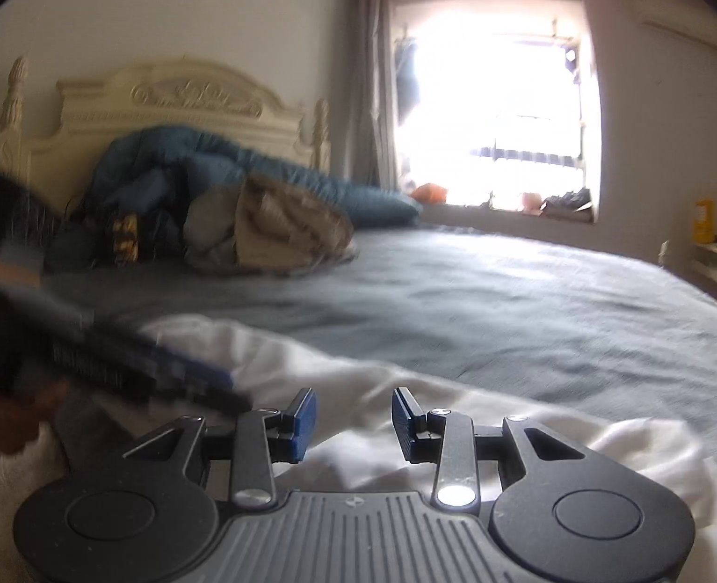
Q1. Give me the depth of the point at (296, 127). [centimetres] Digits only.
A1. 188

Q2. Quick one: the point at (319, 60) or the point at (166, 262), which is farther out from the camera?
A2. point at (319, 60)

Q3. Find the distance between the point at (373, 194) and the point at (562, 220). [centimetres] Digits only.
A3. 129

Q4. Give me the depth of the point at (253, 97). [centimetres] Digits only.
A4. 156

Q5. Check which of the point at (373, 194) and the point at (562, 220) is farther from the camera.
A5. point at (562, 220)

